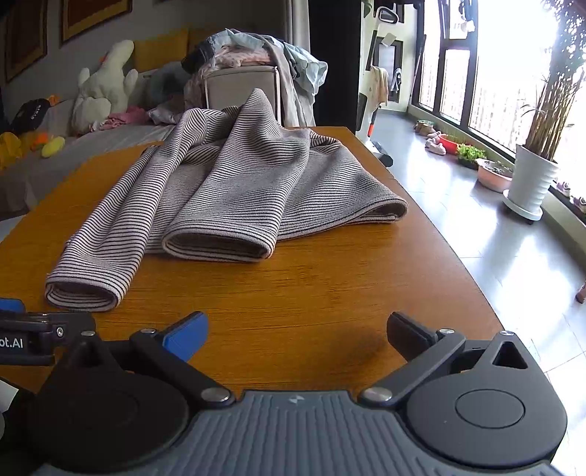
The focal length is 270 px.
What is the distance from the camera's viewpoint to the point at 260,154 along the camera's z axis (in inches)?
13.28

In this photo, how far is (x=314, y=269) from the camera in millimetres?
198

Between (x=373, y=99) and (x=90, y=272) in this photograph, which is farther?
(x=373, y=99)

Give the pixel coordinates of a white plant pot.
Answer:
[530, 182]

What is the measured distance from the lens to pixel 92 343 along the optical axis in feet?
0.230

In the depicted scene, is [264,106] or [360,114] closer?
[264,106]

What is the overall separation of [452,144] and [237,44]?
2.089m

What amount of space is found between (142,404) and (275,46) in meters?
1.057

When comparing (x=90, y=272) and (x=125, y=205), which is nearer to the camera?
(x=90, y=272)

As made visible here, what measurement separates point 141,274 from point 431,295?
218 mm

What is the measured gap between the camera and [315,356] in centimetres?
14.1

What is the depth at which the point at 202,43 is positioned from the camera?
2.377 feet

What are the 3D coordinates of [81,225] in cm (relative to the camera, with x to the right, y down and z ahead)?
(-25.7, -1.8, 26.1)

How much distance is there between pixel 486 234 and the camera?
3.735 ft

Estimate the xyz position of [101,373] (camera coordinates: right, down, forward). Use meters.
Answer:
(-0.051, 0.035, 0.053)

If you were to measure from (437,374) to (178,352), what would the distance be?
0.093 meters

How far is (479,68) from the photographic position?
1842 mm

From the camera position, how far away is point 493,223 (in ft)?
4.002
